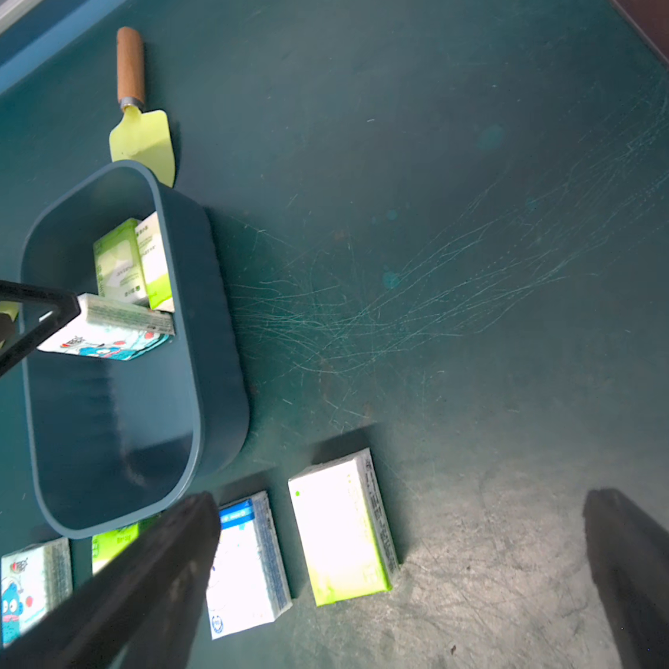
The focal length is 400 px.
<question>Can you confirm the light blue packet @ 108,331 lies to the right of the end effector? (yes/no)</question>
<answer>no</answer>
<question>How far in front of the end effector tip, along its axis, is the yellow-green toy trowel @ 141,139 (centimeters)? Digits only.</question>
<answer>34.3</answer>
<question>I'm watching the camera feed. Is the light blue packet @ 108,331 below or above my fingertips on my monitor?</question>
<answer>above</answer>
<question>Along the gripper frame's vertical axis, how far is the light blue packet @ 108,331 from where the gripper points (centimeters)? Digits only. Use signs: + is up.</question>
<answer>-6.8</answer>
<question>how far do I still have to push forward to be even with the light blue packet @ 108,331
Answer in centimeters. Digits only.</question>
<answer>19.3</answer>
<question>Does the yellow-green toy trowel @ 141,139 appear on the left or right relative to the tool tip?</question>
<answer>left</answer>
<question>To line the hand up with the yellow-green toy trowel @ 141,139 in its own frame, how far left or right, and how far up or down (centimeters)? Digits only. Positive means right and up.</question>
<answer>(-24.7, 4.3)</answer>
